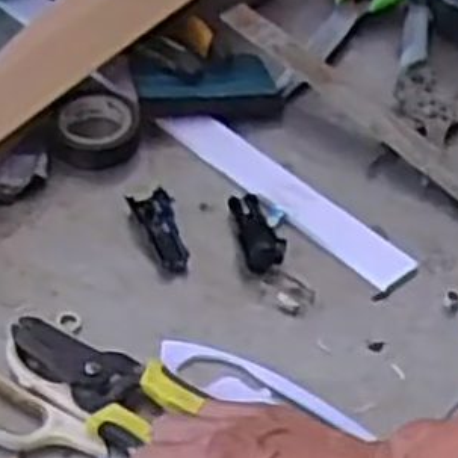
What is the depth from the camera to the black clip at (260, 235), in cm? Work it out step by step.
Edges: (246, 192), (270, 274)
Physical size across the line of sight ≈ 5.4 cm
Apparent size = √((270 − 246)² + (274 − 192)²) = 85 px
Focal length ≈ 1090 px
Depth = focal length × physical size ÷ apparent size = 1090 × 5.4 ÷ 85 = 69.2 cm
